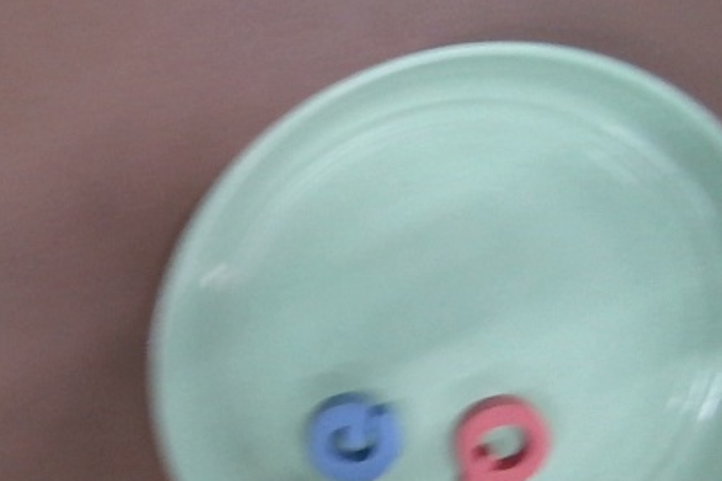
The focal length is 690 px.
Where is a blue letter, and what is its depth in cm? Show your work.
Location: (353, 437)
Edges: (307, 438), (400, 438)
Size in the image = 400 − 307 = 93 px
True size ≈ 3.1 cm
Distance = focal length × true size ÷ size in the image = 690 × 3.1 ÷ 93 = 23.0 cm
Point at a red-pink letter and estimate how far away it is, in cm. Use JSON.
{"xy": [501, 446], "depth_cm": 24.0}
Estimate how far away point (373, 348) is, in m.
0.230
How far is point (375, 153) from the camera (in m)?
0.209
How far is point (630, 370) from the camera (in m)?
0.233
